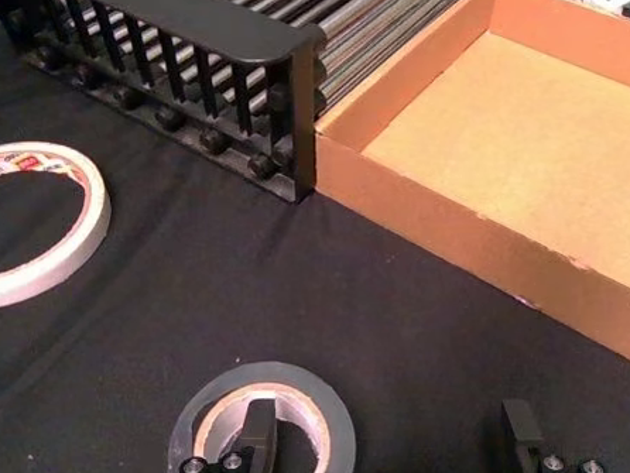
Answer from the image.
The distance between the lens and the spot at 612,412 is 20.2 cm.
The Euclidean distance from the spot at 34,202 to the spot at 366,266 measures 16.4 cm.
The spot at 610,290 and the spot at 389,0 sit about 17.9 cm from each other.
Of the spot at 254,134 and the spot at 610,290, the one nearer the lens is the spot at 610,290.
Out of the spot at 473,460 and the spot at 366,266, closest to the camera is the spot at 473,460.
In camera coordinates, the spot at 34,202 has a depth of 28.1 cm.
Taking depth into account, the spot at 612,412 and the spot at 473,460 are 6.0 cm apart.
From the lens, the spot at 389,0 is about 28.3 cm away.
